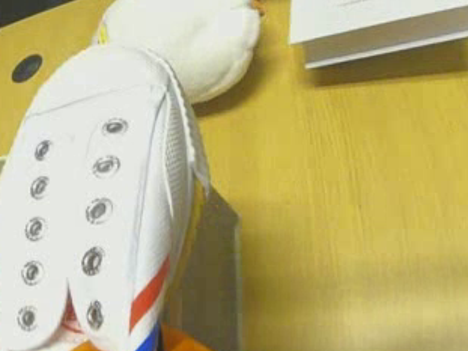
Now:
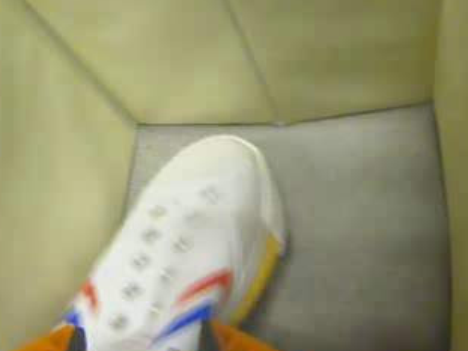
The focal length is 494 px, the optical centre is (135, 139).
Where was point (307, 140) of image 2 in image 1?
hidden
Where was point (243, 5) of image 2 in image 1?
hidden
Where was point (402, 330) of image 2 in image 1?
out of view
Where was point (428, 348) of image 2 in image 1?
out of view
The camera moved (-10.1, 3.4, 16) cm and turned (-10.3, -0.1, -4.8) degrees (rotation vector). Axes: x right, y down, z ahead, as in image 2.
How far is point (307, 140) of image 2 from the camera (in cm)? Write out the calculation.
In image 1: hidden, so can't triangulate
Depth ≈ 27.2 cm
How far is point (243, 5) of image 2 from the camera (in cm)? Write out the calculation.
In image 1: hidden, so can't triangulate
Depth ≈ 19.6 cm
